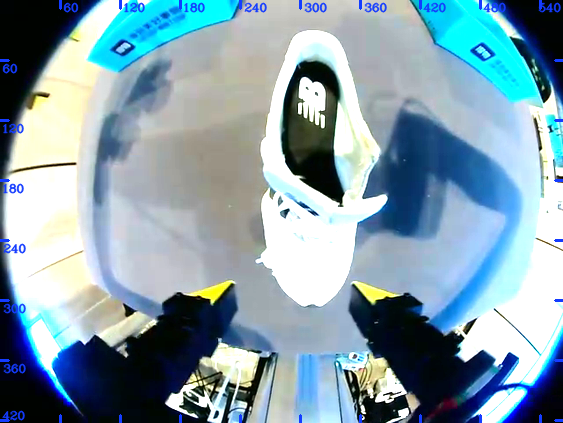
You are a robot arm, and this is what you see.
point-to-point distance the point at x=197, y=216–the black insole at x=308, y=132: 19.2 centimeters.
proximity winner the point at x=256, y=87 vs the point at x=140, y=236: The point at x=256, y=87.
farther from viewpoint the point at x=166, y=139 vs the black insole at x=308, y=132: The point at x=166, y=139.
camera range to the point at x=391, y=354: 5.7 centimeters.
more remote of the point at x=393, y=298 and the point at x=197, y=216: The point at x=197, y=216.
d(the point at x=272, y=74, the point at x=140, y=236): 36.0 centimeters.
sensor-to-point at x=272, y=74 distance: 20.5 centimeters.
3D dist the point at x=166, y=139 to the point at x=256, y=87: 16.5 centimeters.
